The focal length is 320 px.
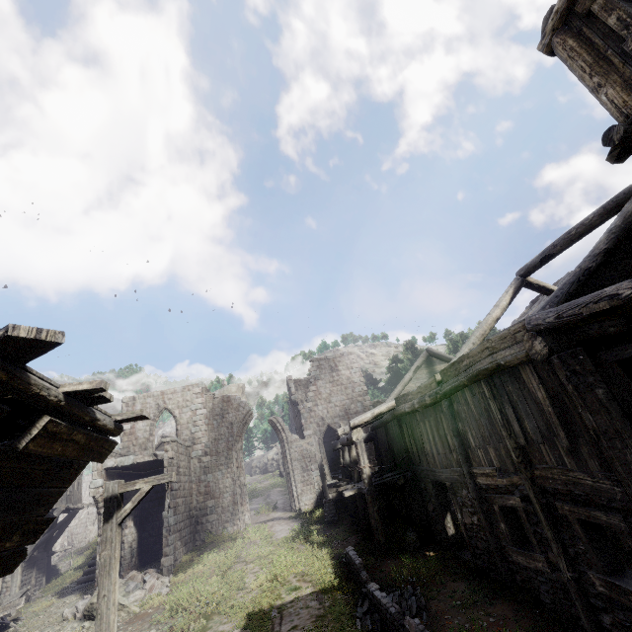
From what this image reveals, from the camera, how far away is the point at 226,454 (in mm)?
23406

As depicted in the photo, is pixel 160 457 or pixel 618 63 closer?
pixel 618 63

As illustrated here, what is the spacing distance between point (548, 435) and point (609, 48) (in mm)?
6736

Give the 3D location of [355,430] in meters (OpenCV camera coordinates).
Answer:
(1.75, 5.12, 14.17)

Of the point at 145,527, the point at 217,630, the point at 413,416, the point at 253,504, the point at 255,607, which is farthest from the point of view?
the point at 253,504

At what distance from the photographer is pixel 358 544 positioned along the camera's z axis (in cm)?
1397

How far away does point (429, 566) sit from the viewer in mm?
10414

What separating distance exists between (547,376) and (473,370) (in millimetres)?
2247

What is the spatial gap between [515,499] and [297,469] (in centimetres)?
1864

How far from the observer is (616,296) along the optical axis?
4.70m

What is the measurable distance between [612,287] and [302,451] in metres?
22.9

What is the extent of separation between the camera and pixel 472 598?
8117 mm

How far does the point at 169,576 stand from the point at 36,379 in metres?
16.8

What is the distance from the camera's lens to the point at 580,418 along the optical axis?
5.65 m

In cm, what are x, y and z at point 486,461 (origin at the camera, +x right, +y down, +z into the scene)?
(459, 393, 852)

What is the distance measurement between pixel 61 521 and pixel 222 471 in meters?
13.7

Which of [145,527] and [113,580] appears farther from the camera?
[145,527]

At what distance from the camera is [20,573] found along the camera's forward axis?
2036 centimetres

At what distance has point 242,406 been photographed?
82.4ft

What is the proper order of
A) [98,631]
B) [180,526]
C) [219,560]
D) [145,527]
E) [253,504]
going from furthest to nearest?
[253,504] > [145,527] > [180,526] > [219,560] > [98,631]

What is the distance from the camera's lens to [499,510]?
26.7ft

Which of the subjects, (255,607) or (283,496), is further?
(283,496)

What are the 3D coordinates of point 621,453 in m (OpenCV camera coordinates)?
(4.79, 2.16, 4.95)
